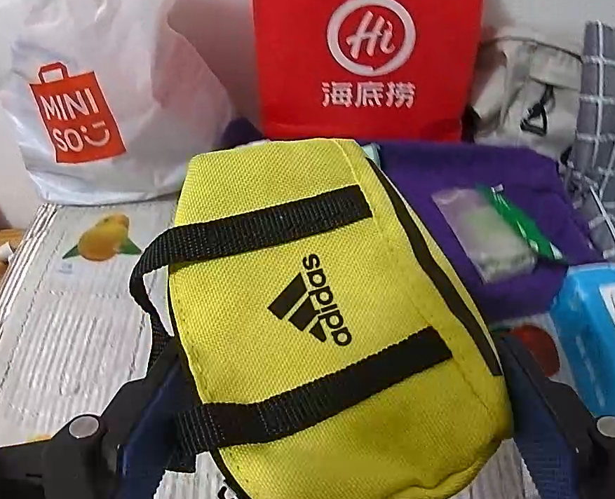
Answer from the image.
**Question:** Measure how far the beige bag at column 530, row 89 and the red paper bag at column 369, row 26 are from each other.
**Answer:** It's about 210 mm.

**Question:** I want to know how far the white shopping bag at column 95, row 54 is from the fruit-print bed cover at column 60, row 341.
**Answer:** My estimate is 243 mm.

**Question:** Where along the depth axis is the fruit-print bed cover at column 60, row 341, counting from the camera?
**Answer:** Maybe 328 mm.

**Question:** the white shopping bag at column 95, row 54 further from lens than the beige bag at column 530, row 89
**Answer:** Nope.

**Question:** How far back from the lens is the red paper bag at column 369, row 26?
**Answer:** Its depth is about 370 mm.

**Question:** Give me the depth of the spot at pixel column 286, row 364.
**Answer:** Around 99 mm.

